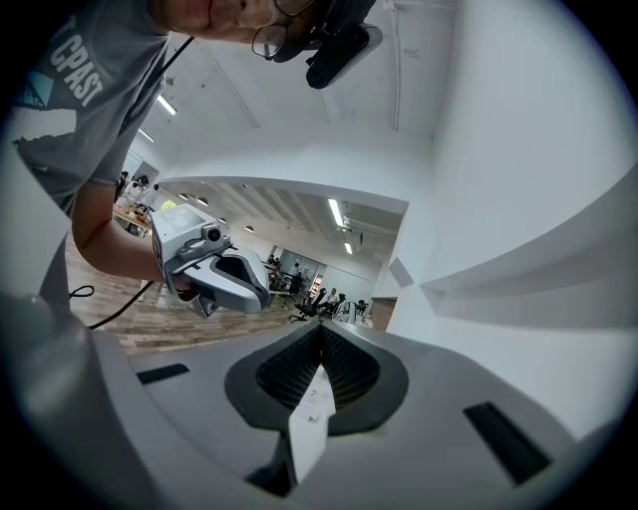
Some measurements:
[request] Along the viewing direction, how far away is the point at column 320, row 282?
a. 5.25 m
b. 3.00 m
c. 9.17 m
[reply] a.
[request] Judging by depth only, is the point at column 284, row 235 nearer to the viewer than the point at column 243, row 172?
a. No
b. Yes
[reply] a.
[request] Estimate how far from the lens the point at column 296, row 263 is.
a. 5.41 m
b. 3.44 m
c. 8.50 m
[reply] a.
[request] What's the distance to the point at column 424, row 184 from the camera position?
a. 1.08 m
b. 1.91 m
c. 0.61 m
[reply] a.
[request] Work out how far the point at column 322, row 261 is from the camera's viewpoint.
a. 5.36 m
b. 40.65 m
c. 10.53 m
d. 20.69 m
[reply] a.
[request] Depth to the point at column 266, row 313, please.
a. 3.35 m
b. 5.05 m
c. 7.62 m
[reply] a.
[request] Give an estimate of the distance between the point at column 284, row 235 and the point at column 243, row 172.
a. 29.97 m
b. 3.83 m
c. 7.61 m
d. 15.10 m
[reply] b.
